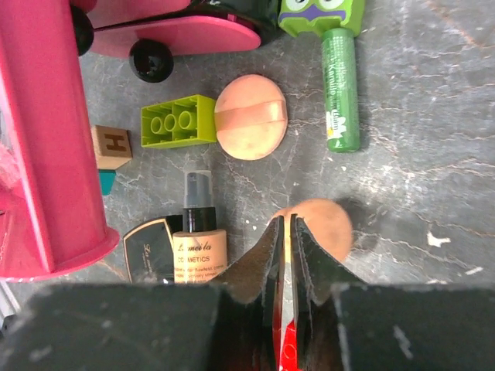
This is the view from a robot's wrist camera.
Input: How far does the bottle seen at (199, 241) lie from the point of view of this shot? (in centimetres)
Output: 22.1 centimetres
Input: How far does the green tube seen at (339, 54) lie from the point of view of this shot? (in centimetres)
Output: 18.5 centimetres
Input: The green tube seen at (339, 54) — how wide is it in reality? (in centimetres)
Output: 1.8 centimetres
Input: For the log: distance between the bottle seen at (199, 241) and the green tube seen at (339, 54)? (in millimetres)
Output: 145 millimetres
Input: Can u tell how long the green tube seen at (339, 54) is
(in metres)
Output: 0.069 metres
